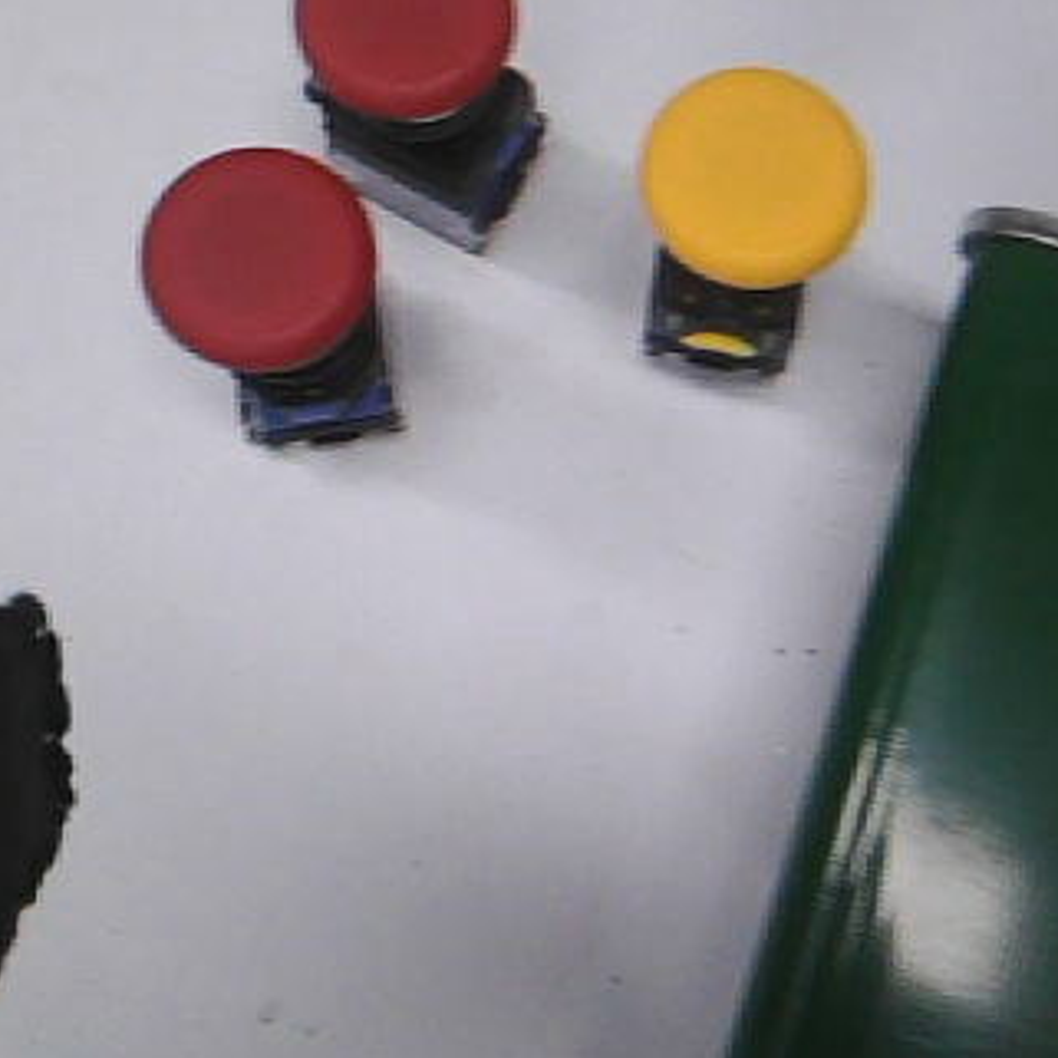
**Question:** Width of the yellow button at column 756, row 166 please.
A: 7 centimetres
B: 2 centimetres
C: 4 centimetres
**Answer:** C

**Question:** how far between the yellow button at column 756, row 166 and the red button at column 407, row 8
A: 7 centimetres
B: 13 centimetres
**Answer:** A

